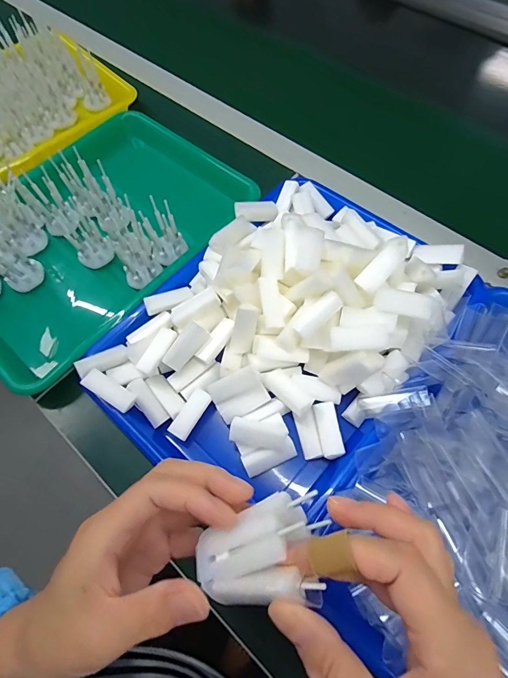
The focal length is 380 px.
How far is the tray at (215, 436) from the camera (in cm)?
35.0
